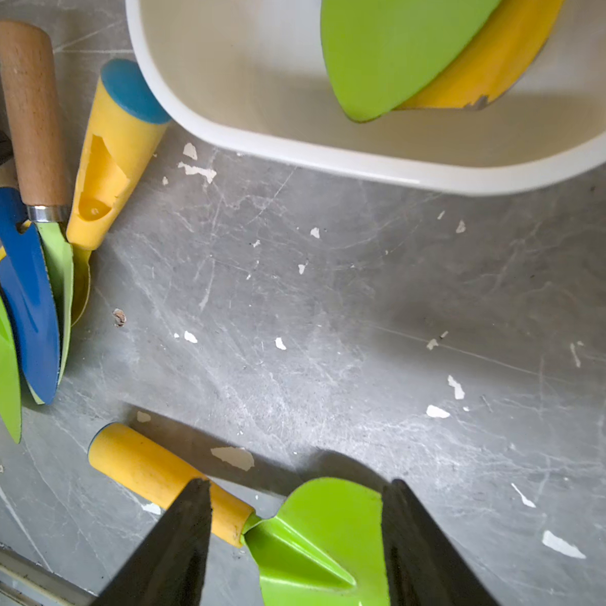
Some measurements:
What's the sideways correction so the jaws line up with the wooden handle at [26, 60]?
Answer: 12.8cm left or so.
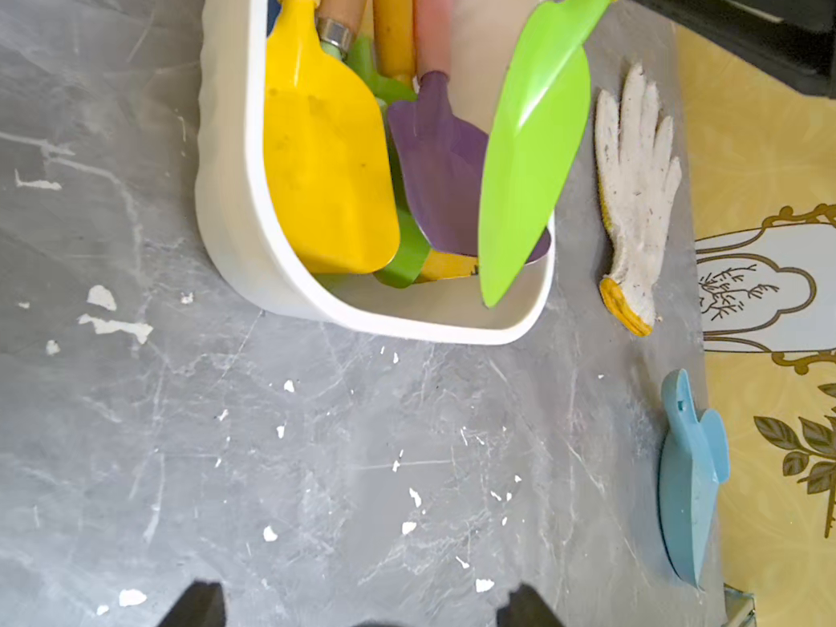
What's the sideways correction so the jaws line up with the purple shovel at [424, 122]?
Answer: 3.4cm right or so.
